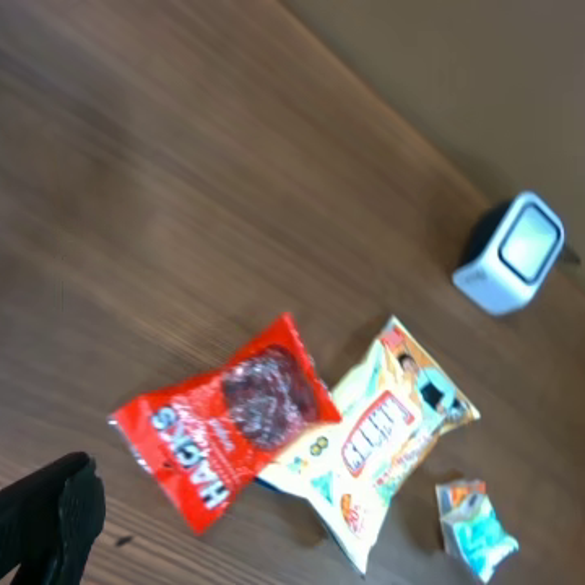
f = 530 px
(1) Along the approach direction, how far must the gripper still advance to reach the red foil packet? Report lengths in cm. Tell me briefly.
Solution: The red foil packet: 25 centimetres.
(2) What lateral correction lines the TCP up with the red foil packet? Report lengths in cm. Tell me briefly.
Solution: Maybe 12 centimetres to the left.
(3) Distance from the end of the fingers to the yellow wipes pack, please. Report lengths in cm. Answer in a sentence.
Solution: Distance is 40 centimetres.
